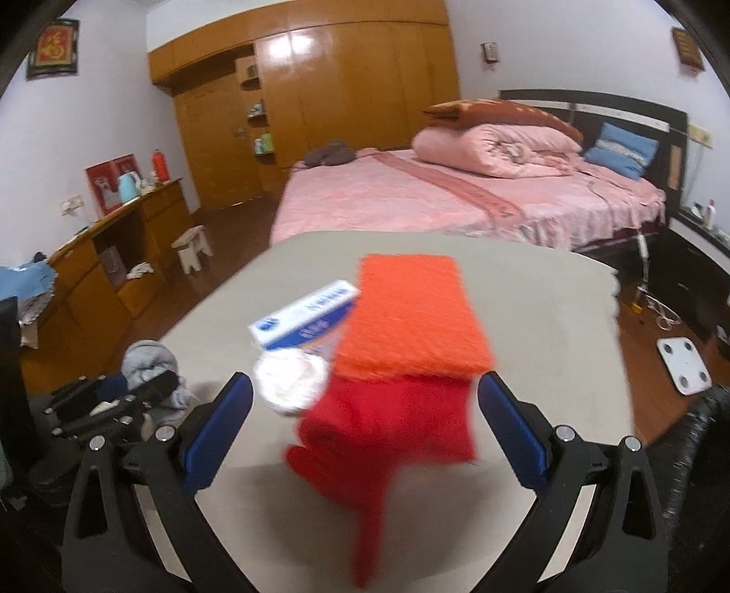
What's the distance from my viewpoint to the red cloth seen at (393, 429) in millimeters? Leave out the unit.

157

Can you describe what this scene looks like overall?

This is a bedroom with a large bed, wooden cabinets and a pale table in the foreground. Several items lie on the table, and gripper jaws reach in from the bottom of the view. The walls are white and the floor is dark brown.

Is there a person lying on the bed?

No, nobody is lying on the bed.

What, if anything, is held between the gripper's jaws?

Nothing appears to be held, as the jaws are open and apart.

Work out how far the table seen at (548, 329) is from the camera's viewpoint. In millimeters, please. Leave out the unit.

245

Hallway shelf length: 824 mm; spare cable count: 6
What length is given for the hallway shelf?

The hallway shelf is listed as 824 mm long.

